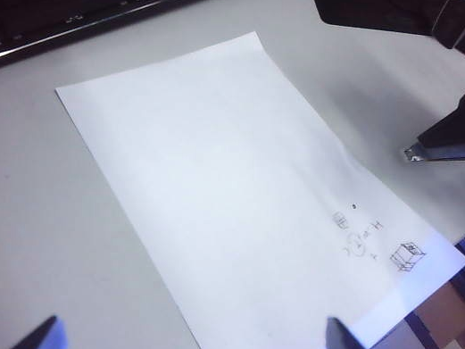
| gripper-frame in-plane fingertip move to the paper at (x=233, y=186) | 0.8 cm to the right, 9.9 cm down |
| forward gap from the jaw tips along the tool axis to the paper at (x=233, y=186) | 21.5 cm |
